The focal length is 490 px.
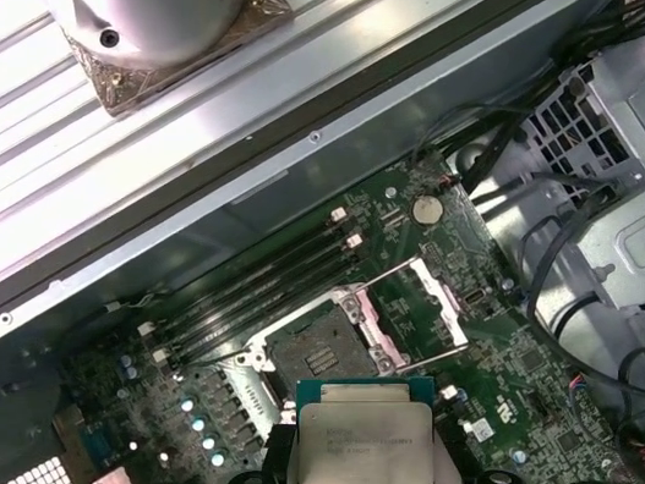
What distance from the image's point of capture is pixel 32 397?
0.862 ft

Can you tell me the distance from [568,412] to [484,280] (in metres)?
0.104

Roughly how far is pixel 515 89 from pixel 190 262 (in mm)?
247

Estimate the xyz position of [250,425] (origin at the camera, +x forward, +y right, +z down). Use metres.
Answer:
(0.321, -0.048, 0.123)

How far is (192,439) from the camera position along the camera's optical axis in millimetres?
324

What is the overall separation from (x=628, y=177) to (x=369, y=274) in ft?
0.537

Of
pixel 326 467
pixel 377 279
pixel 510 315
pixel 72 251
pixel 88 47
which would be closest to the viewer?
pixel 326 467

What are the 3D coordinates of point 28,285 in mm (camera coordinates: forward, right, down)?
(188, -113, 17)

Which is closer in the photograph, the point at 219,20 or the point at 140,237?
the point at 140,237

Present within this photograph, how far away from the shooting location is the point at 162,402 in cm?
32.8

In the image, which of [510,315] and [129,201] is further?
[129,201]

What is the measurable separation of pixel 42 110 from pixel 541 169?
378 millimetres

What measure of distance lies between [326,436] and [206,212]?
94 mm

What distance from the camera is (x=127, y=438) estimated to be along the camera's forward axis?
1.068 ft

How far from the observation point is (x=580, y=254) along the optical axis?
24.9cm

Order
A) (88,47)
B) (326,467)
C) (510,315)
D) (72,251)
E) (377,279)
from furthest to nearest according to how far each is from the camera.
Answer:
1. (88,47)
2. (510,315)
3. (377,279)
4. (72,251)
5. (326,467)

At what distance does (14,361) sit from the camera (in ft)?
0.844

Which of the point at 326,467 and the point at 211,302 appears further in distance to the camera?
the point at 211,302

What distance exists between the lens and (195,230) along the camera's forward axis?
243mm

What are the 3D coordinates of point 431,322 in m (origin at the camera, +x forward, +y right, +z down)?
(0.324, 0.073, 0.054)

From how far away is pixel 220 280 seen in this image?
333 millimetres

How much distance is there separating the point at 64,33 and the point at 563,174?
1.240ft

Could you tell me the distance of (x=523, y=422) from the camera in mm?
314
